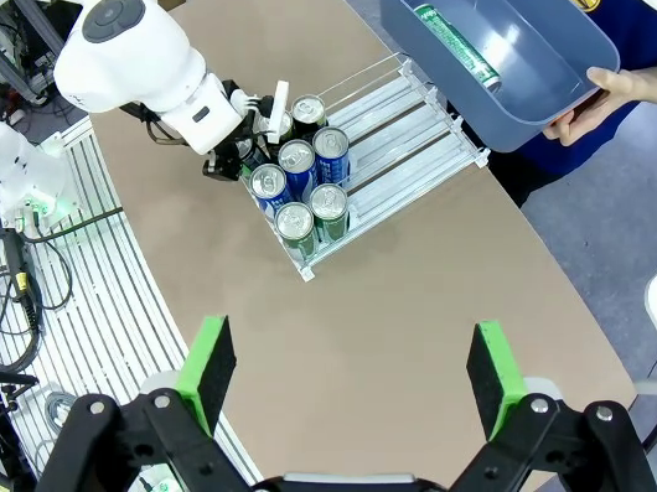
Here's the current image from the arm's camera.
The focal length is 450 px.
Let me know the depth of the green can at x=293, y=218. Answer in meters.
0.589m
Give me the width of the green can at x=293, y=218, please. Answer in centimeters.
4.4cm
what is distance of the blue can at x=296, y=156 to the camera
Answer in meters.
0.618m
